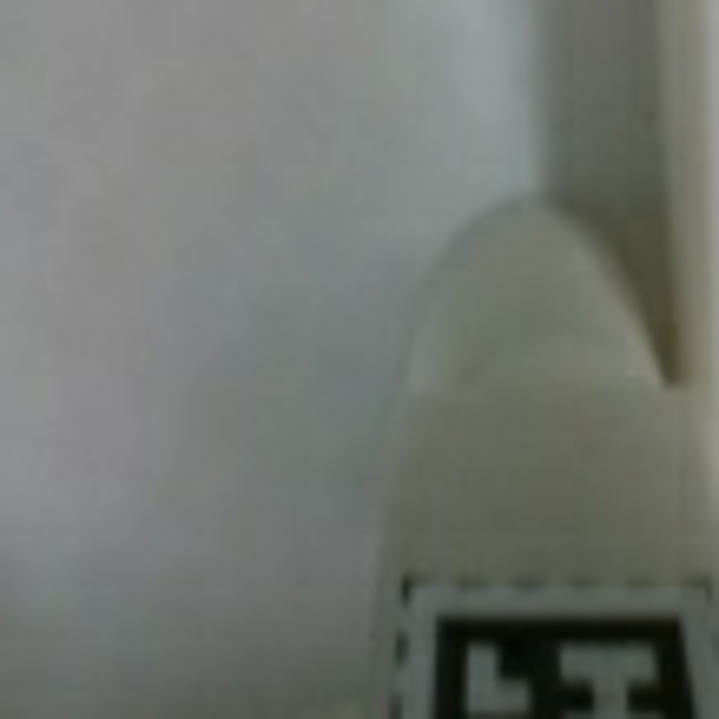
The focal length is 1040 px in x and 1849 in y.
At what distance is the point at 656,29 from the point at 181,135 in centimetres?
5.8

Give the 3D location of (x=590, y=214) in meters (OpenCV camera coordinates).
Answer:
(0.029, -0.010, 0.128)

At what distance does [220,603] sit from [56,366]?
2.7cm

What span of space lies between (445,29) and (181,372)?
41 millimetres

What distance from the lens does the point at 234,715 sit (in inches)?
5.70

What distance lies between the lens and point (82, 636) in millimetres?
143

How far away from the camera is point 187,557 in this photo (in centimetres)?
14.0

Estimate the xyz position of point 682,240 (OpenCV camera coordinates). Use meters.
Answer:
(0.039, -0.008, 0.123)

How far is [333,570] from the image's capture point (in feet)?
0.458

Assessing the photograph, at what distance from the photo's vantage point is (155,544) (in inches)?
5.51

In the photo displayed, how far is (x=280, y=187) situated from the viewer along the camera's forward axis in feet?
0.425

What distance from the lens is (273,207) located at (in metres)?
0.130

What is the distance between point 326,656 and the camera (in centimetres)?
14.2

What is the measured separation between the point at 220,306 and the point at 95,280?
0.015 meters

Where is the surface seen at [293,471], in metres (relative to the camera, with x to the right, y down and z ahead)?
(-0.008, 0.008, 0.137)

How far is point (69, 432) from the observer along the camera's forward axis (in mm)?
137
